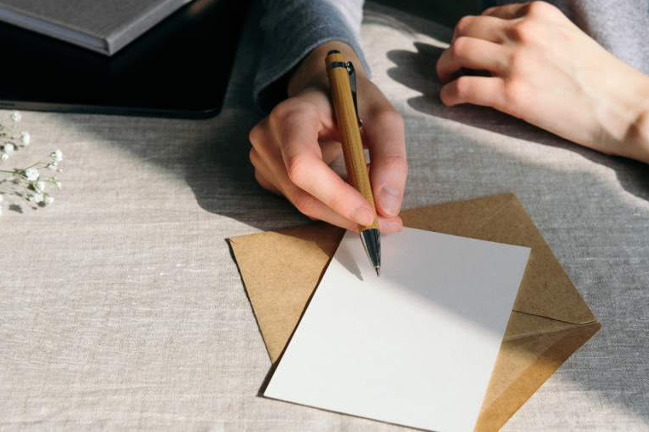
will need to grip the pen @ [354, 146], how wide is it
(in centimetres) 1.0
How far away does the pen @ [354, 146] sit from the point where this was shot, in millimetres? 385
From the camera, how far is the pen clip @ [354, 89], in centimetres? 41.4
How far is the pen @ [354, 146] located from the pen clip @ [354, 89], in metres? 0.043
